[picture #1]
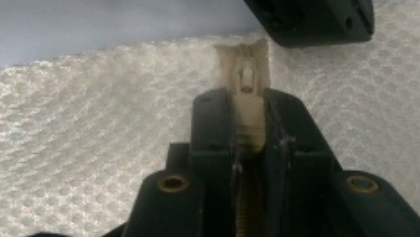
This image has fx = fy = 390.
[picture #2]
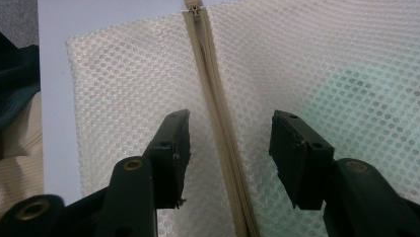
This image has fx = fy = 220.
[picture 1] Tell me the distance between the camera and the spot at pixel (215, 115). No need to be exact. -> approx. 9 cm
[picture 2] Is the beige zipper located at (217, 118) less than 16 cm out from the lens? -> yes
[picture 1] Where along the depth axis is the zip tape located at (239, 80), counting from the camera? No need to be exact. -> approx. 10 cm
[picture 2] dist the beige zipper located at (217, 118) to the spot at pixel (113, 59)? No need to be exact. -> approx. 7 cm
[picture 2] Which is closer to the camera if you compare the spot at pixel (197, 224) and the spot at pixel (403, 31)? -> the spot at pixel (197, 224)
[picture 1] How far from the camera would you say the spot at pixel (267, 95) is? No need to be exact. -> approx. 9 cm
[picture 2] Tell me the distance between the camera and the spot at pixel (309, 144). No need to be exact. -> approx. 7 cm
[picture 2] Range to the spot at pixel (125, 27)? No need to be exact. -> approx. 14 cm
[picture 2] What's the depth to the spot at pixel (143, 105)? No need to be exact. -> approx. 13 cm
